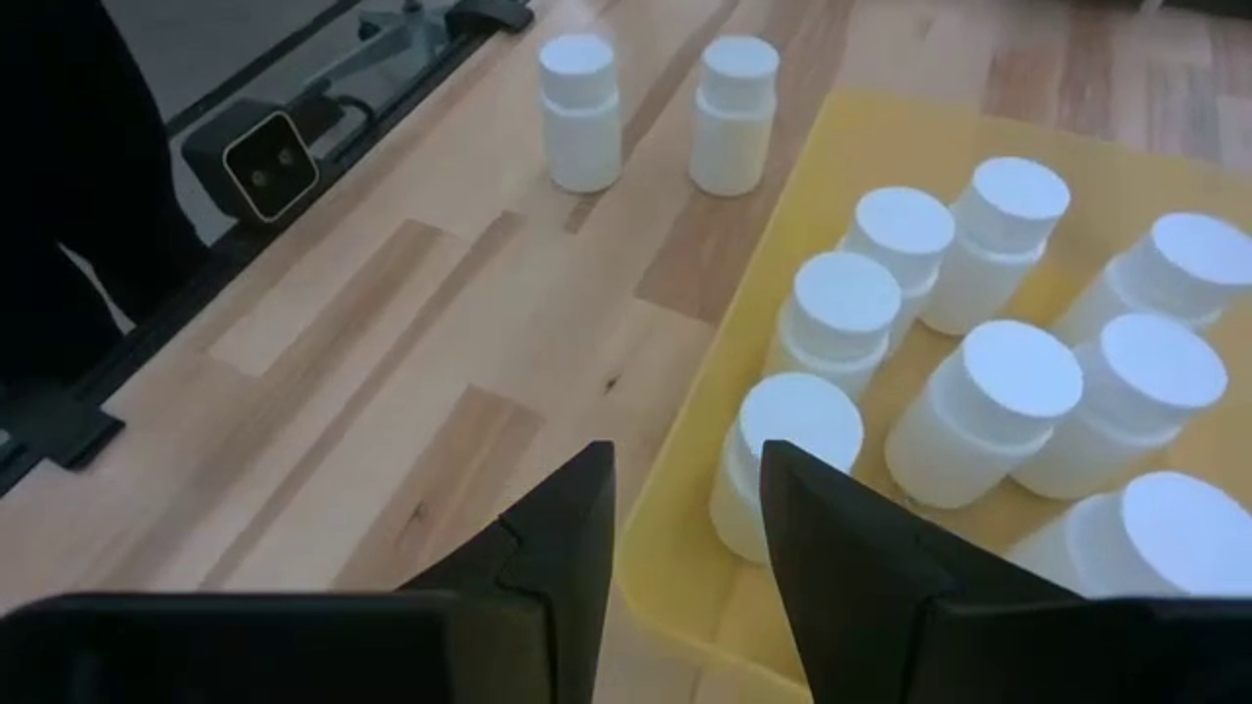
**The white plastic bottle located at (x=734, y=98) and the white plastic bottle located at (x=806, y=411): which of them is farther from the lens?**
the white plastic bottle located at (x=734, y=98)

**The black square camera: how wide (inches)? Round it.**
Roughly 2 inches.

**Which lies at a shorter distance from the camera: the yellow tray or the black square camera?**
The nearer one is the yellow tray.

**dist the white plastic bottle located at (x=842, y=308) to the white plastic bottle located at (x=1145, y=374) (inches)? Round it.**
Best guess: 4 inches.

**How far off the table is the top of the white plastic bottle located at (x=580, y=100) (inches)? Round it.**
It reaches 3 inches.

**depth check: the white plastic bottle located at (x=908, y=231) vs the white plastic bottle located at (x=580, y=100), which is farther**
That would be the white plastic bottle located at (x=580, y=100).

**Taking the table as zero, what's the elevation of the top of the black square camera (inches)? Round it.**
Its top is 2 inches up.

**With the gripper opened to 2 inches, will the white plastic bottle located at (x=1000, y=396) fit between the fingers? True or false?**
True

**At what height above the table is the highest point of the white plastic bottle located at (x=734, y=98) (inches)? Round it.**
It reaches 3 inches.

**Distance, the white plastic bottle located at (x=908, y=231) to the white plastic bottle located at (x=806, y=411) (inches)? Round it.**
The distance is about 3 inches.

